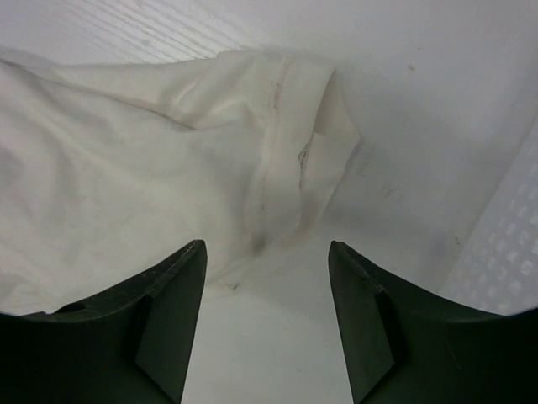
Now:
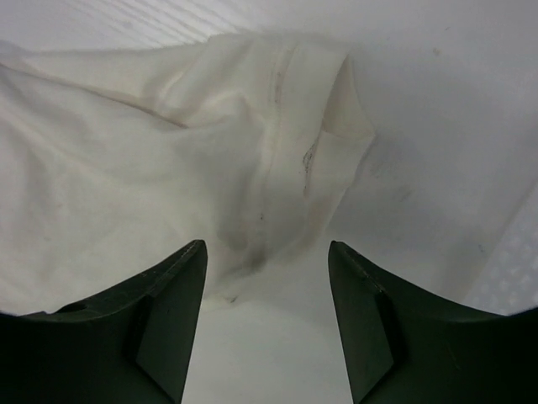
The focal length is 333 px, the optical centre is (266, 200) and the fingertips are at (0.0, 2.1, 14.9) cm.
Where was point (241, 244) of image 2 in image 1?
[244, 232]
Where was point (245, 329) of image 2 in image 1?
[247, 319]
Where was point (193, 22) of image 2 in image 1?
[204, 41]
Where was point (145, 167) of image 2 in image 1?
[160, 163]
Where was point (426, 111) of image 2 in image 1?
[403, 118]
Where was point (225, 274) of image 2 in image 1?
[229, 264]
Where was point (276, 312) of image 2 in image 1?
[276, 303]
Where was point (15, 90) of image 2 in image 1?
[48, 97]
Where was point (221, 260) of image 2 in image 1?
[225, 249]
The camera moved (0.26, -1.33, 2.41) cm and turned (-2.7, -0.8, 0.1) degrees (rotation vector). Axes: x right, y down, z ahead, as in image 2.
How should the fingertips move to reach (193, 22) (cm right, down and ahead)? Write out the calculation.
In image 1: (204, 41)
Lens distortion: small
Without the rotation = (204, 41) rotated by (2.7, 0.8, -0.1) degrees = (207, 22)
Shift in x = 207 - 193 = 14 px
Pixels from centre = 207 - 266 = -59 px
Depth = (focal length * move right - pixels from centre * move ahead) / shift = (333 * 0.26 - (-59) * 2.41) / 14 = (86.58 - (-142.19)) / 14 = 228.77 / 14 = 16.3 cm
Right of the camera = (x - centre x) * depth / focal length = (193 - 266) * 16.3 / 333 = -3.6 cm
Down from the camera = (y - centre y) * depth / focal length = (22 - 200) * 16.3 / 333 = -8.7 cm
Offset = (right, down, depth) - fingertips = (-3.6, -8.7, 16.3) - (0.0, 2.1, 14.9) = (-3.6, -10.8, 1.4) cm
Would closing now pinch that exact spot? no
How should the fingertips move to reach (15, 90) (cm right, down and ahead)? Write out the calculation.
In image 1: (48, 97)
Lens distortion: small
Without the rotation = (48, 97) rotated by (2.7, 0.8, -0.1) degrees = (51, 81)
Shift in x = 51 - 15 = 36 px
Pixels from centre = 51 - 266 = -215 px
Depth = (focal length * move right - pixels from centre * move ahead) / shift = (333 * 0.26 - (-215) * 2.41) / 36 = (86.58 - (-518.15)) / 36 = 604.73 / 36 = 16.8 cm
Right of the camera ≈ -12.9 cm
Down from the camera ≈ -5.6 cm
Offset = (right, down, depth) - fingertips = (-12.9, -5.6, 16.8) - (0.0, 2.1, 14.9) = (-12.9, -7.7, 1.9) cm
Would closing now pinch that exact spot? no
